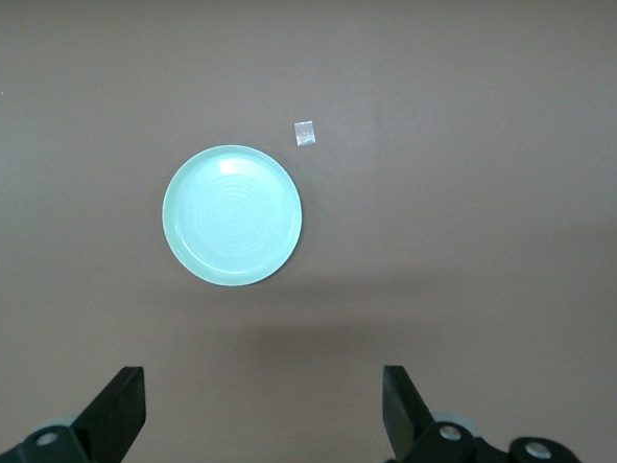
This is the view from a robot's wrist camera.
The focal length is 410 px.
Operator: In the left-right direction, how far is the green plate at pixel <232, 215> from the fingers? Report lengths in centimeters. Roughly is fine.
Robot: 7 cm to the left
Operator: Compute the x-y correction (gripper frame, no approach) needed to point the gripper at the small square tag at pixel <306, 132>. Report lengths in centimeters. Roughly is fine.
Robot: 3 cm to the right; 15 cm up
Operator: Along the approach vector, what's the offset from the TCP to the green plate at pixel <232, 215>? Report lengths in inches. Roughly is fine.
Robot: 15 in
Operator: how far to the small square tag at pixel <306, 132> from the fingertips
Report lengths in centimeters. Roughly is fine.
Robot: 41 cm
